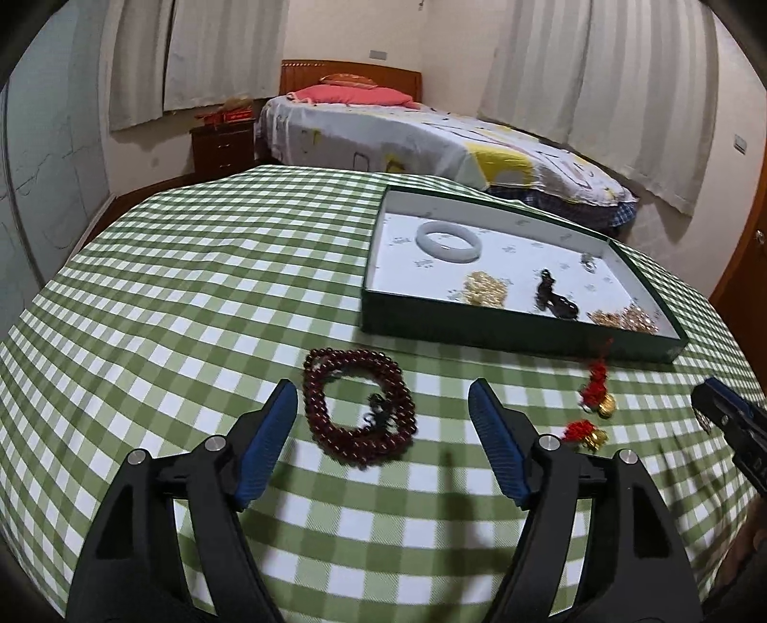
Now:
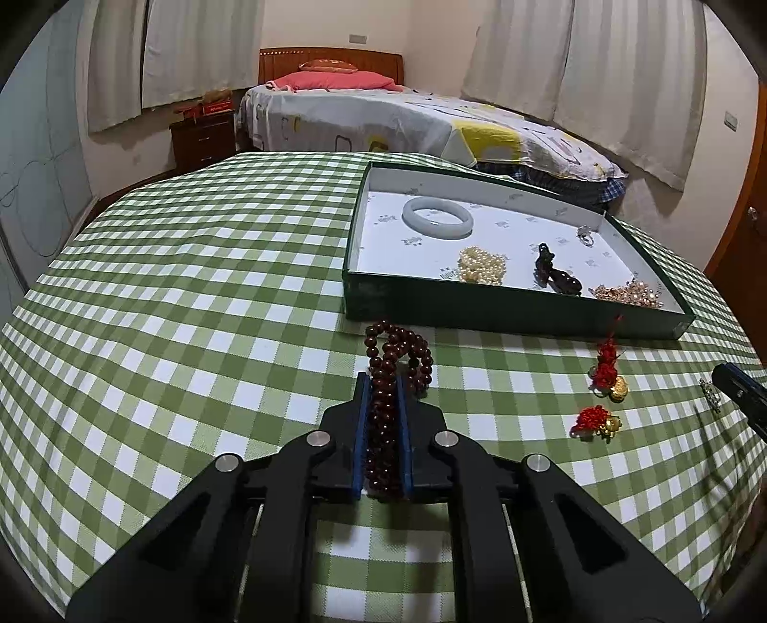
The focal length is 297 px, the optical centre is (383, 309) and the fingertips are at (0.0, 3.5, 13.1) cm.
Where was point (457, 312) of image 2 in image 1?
[461, 330]
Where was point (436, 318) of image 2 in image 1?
[442, 335]
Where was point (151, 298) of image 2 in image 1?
[178, 300]
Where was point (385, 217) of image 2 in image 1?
[399, 239]
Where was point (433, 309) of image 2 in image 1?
[439, 327]
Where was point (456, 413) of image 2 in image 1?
[455, 419]
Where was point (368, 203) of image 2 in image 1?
[385, 224]
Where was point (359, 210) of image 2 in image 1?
[376, 231]
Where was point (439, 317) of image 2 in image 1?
[445, 334]
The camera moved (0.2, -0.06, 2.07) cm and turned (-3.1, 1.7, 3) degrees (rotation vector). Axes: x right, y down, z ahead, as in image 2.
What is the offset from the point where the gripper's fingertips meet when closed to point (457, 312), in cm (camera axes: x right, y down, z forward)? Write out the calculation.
Same point in image 1: (461, 330)
Lens distortion: small
Corrected for the turn = (461, 330) rotated by (3.1, -1.7, -3) degrees = (452, 310)
Disparity in x = 452 - 457 = -5 px, too small to triangulate
Depth by eye ≈ 16.5 cm
Right of the camera = (x - centre x) · depth / focal length = (457 - 383) · 16.5 / 297 = 4.1 cm
Down from the camera = (y - centre y) · depth / focal length = (312 - 309) · 16.5 / 297 = 0.2 cm
From the fingertips = (right, down, depth) - fingertips = (4.1, 0.2, 16.5) - (0.0, 3.5, 13.1) = (4.1, -3.3, 3.4) cm
Between the fingers? no
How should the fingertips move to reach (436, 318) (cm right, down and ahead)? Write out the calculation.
Same point in image 1: (442, 335)
Lens distortion: small
Corrected for the turn = (442, 335) rotated by (3.1, -1.7, -3) degrees = (434, 316)
Disparity in x = 434 - 436 = -2 px, too small to triangulate
Depth by eye ≈ 17.0 cm
Right of the camera = (x - centre x) · depth / focal length = (436 - 383) · 17.0 / 297 = 3.0 cm
Down from the camera = (y - centre y) · depth / focal length = (318 - 309) · 17.0 / 297 = 0.5 cm
From the fingertips = (right, down, depth) - fingertips = (3.0, 0.5, 17.0) - (0.0, 3.5, 13.1) = (3.0, -3.0, 3.9) cm
Between the fingers? no
